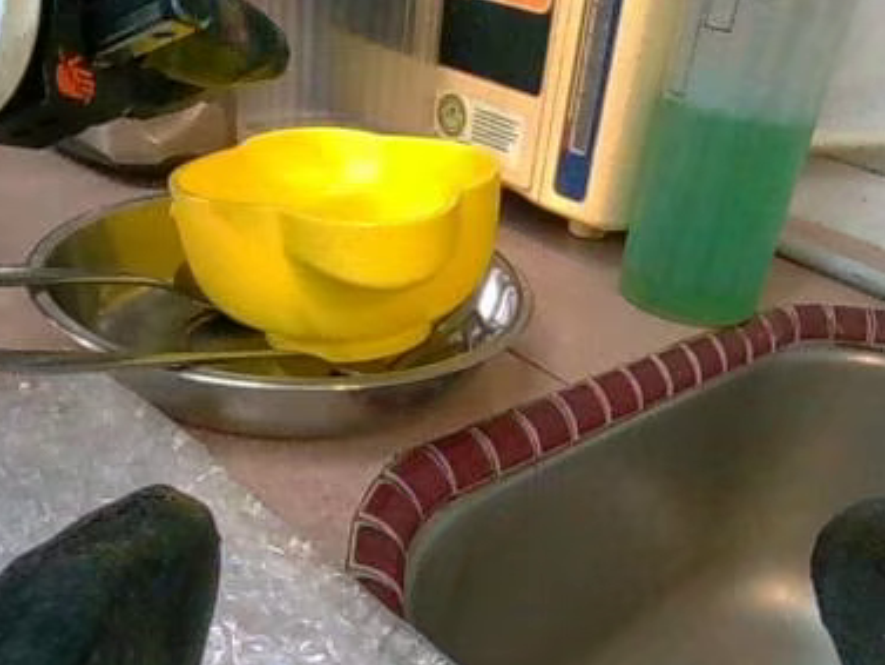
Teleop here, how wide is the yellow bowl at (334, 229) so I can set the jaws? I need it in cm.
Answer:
About 9.6 cm, judging by the image.
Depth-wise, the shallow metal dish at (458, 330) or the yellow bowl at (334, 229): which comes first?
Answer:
The yellow bowl is nearer.
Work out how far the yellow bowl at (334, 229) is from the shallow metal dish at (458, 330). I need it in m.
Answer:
0.086 m or so.
